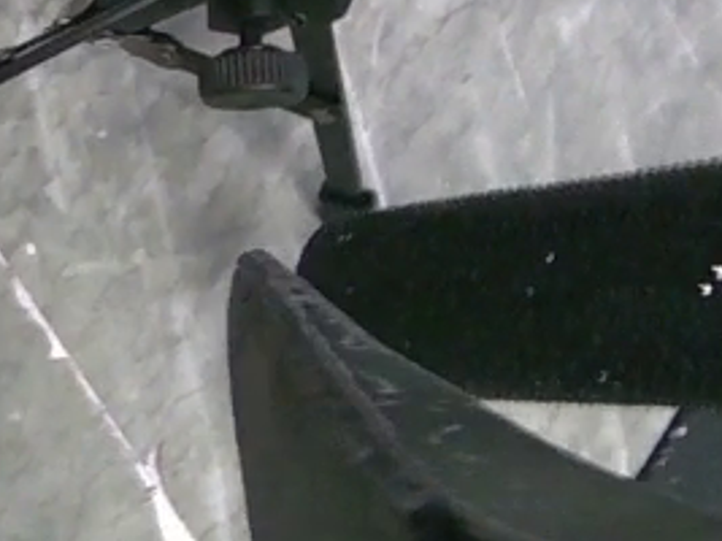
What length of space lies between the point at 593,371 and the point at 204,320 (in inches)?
5.04

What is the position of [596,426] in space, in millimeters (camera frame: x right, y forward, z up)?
(73, 419, -49)

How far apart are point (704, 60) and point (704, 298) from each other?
32.1 cm

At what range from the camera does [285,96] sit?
0.239 metres

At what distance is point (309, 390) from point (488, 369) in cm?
11.9

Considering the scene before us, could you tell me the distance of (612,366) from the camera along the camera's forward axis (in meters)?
0.203

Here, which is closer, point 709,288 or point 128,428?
point 709,288

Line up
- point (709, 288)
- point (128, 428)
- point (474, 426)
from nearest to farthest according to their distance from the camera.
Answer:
point (474, 426) < point (709, 288) < point (128, 428)

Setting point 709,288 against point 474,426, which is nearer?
point 474,426

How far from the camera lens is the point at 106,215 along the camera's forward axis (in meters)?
0.289

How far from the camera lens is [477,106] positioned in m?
0.392

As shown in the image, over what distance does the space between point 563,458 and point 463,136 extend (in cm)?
30.1

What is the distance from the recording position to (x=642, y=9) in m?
0.463

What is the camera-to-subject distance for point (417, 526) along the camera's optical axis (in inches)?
2.84

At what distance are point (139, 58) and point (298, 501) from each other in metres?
0.213

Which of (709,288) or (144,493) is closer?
(709,288)

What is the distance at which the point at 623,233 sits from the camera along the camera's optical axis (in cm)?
19.8

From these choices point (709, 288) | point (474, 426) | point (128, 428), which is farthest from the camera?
point (128, 428)

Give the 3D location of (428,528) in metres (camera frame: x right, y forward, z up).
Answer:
(0.003, 0.071, -0.015)

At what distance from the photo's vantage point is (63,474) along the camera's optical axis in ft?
0.903

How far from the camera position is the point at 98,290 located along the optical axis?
11.23 inches

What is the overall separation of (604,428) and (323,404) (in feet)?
1.105

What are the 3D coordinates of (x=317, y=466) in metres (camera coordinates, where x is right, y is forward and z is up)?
(-0.004, 0.099, -0.016)
